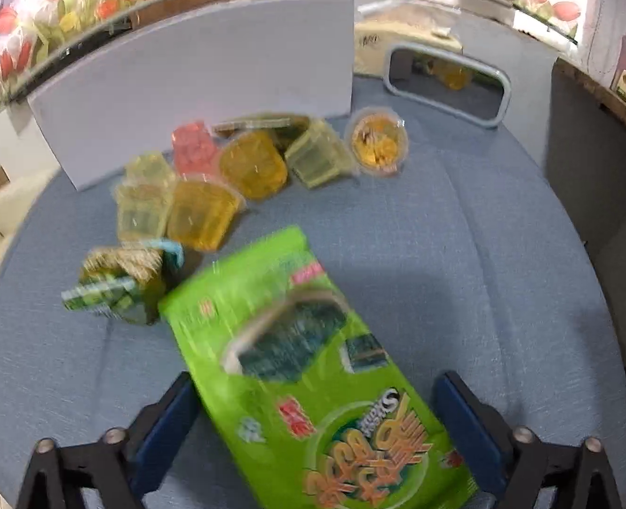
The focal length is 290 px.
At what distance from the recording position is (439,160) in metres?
0.204

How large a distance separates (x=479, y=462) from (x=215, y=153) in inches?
8.21

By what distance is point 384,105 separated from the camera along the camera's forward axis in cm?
26.6

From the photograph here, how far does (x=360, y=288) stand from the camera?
0.452ft

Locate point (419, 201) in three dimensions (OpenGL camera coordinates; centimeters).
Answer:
(6.7, 3.5, -17.4)

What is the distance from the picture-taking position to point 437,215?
167mm

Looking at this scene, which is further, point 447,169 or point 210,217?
point 447,169

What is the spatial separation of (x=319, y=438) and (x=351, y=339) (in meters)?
0.039

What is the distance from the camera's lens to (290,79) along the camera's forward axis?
0.688 feet

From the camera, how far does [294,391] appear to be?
96 millimetres

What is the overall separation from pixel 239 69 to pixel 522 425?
29.1 cm

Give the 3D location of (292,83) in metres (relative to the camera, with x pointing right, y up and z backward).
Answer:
(-0.018, 0.145, -0.214)

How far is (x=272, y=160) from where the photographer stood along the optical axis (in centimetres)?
16.7

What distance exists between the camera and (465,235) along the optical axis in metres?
0.156

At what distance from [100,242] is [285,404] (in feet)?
0.582

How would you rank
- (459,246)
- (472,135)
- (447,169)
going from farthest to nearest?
(472,135) > (447,169) > (459,246)

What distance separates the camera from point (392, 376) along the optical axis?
9.7 centimetres

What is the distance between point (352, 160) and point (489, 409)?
0.156m

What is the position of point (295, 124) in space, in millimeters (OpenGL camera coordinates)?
(-11, 81, -166)

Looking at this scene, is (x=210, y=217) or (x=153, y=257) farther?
(x=210, y=217)

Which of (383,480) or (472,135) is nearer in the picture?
(383,480)

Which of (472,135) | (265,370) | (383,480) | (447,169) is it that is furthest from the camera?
(472,135)

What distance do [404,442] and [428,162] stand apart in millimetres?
189
